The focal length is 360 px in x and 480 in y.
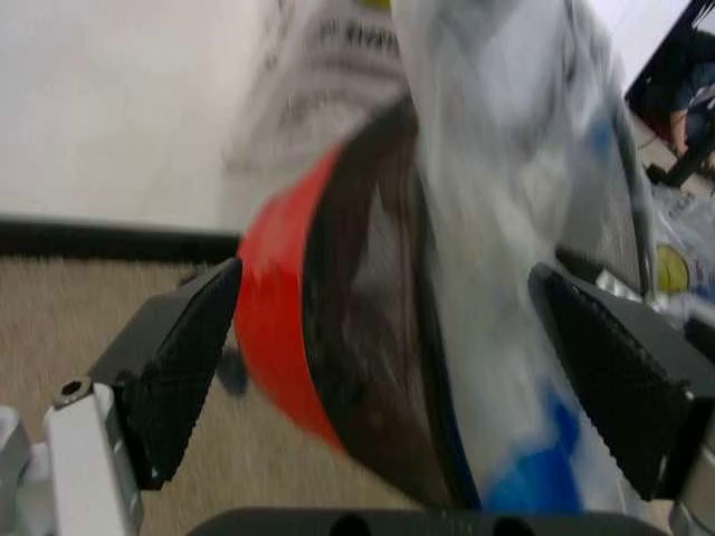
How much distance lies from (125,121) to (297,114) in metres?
0.184

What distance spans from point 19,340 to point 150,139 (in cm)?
22.6

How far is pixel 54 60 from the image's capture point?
0.340 m

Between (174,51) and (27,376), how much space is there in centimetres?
30.9

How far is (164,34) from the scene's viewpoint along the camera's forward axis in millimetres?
355

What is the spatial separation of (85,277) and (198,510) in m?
0.275

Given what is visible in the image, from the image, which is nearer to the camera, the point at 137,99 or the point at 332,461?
the point at 137,99

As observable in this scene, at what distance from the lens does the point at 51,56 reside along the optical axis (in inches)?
13.28

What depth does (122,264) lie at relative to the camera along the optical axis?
49.6 cm

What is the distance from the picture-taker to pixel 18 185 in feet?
1.290

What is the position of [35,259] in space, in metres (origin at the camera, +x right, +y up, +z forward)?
(-0.401, 0.011, 0.453)

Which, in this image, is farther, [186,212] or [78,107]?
[186,212]

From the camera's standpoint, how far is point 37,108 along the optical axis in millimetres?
357

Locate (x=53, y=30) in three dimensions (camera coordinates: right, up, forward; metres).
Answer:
(-0.273, 0.163, 0.327)

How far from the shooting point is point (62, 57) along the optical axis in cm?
34.0

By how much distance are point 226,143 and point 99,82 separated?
12.9 centimetres

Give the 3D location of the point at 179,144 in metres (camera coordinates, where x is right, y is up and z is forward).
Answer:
(-0.204, 0.110, 0.422)

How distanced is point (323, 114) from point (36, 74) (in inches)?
10.98

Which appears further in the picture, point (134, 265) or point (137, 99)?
point (134, 265)

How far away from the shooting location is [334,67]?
408 mm

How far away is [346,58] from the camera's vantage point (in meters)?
0.412
